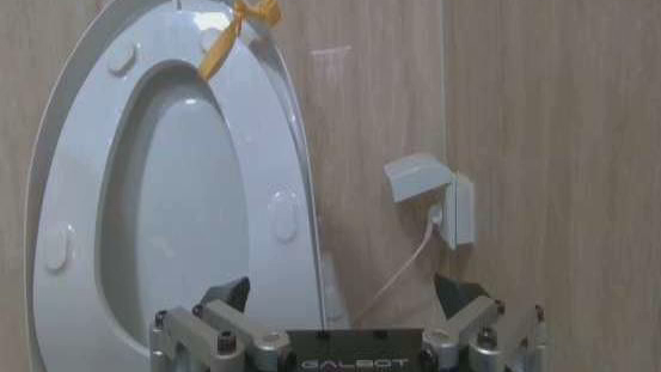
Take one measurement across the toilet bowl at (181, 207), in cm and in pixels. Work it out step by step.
Actual size ≈ 39.6 cm
Opposite edges: (25, 216), (313, 201)
Apparent size = √((313 − 25)² + (216 − 201)²) = 288 px
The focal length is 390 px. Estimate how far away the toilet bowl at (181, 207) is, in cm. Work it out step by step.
Depth = focal length × actual size ÷ apparent size = 390 × 39.6 ÷ 288 = 53.6 cm
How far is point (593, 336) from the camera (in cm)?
39.7
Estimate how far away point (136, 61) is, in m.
0.538
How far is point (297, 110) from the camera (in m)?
0.511
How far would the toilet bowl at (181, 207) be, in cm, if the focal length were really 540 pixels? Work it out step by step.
Depth = focal length × actual size ÷ apparent size = 540 × 39.6 ÷ 288 = 74.2 cm
